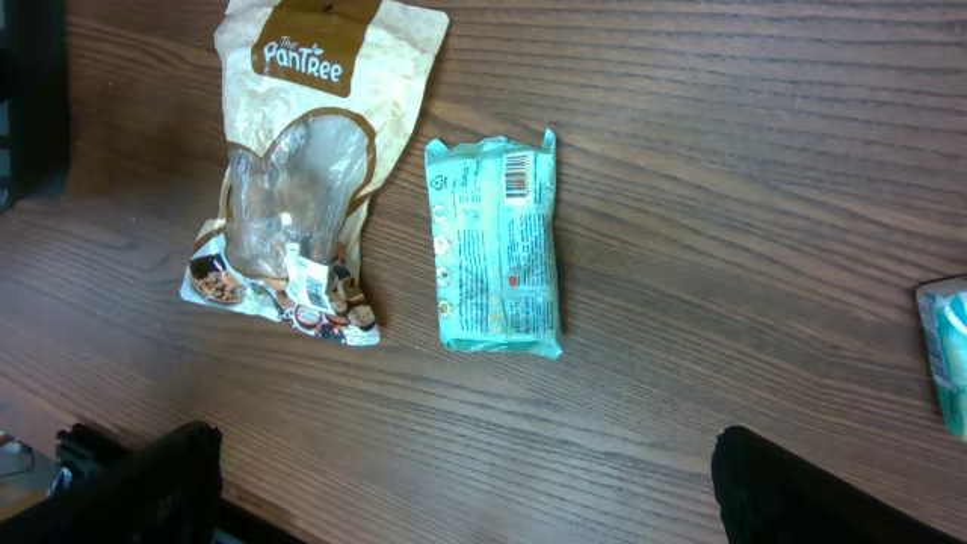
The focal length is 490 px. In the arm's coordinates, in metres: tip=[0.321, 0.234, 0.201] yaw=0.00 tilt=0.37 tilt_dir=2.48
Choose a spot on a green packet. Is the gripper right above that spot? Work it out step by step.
Green packet: pixel (491, 183)
Where the gripper would land: (582, 260)
Offset right in the picture: about -0.049 m
Offset up in the picture: about 0.045 m
Picture right, in the arm's axes = (cos(yaw), sin(yaw)) = (cos(0.00), sin(0.00)) = (1.000, 0.000)
Picture up, in the arm's axes = (-sin(yaw), cos(yaw)) = (0.000, 1.000)
Move = offset right * picture right + offset up * picture up = -0.049 * (1.000, 0.000) + 0.045 * (0.000, 1.000) = (-0.049, 0.045) m
Target = tip + move = (0.321, 0.234) + (-0.049, 0.045) = (0.272, 0.279) m
Distance to move = sqrt((-0.049)^2 + 0.045^2) = 0.067 m
Lined up (within 0.02 m)? 0.067 >= 0.02, so no
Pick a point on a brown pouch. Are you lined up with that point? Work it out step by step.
Brown pouch: pixel (327, 59)
Where the gripper would land: (582, 260)
Offset right in the picture: about -0.151 m
Offset up in the picture: about 0.116 m
Picture right, in the arm's axes = (cos(yaw), sin(yaw)) = (cos(0.00), sin(0.00)) = (1.000, 0.000)
Picture up, in the arm's axes = (-sin(yaw), cos(yaw)) = (0.000, 1.000)
Move = offset right * picture right + offset up * picture up = -0.151 * (1.000, 0.000) + 0.116 * (0.000, 1.000) = (-0.151, 0.116) m
Target = tip + move = (0.321, 0.234) + (-0.151, 0.116) = (0.170, 0.350) m
Distance to move = sqrt((-0.151)^2 + 0.116^2) = 0.190 m
Lined up (within 0.02 m)? 0.190 >= 0.02, so no
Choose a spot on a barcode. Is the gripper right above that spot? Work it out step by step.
Barcode: pixel (519, 160)
Where the gripper would land: (582, 260)
Offset right in the picture: about -0.035 m
Offset up in the picture: about 0.057 m
Picture right, in the arm's axes = (cos(yaw), sin(yaw)) = (cos(0.00), sin(0.00)) = (1.000, 0.000)
Picture up, in the arm's axes = (-sin(yaw), cos(yaw)) = (0.000, 1.000)
Move = offset right * picture right + offset up * picture up = -0.035 * (1.000, 0.000) + 0.057 * (0.000, 1.000) = (-0.035, 0.057) m
Target = tip + move = (0.321, 0.234) + (-0.035, 0.057) = (0.286, 0.291) m
Distance to move = sqrt((-0.035)^2 + 0.057^2) = 0.067 m
Lined up (within 0.02 m)? 0.067 >= 0.02, so no
